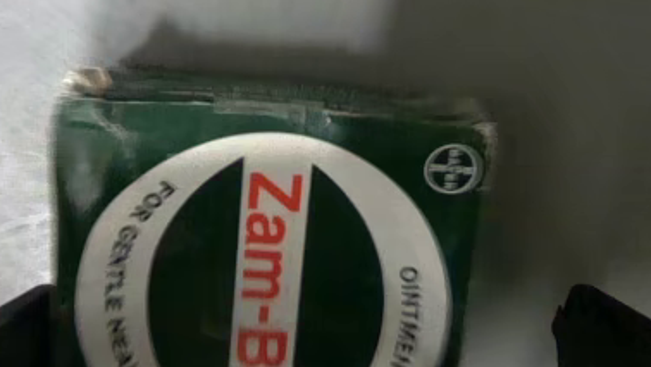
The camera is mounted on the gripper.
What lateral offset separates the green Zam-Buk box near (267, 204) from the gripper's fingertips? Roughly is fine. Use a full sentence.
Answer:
With respect to the gripper tips, the lateral displacement of the green Zam-Buk box is 5 mm to the left.
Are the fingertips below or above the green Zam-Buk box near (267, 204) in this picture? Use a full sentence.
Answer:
The fingertips appear below the green Zam-Buk box near (267, 204) in the picture.
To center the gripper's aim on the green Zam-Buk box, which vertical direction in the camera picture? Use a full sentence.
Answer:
The gripper, to aim squarely at the green Zam-Buk box, must move in the image up.
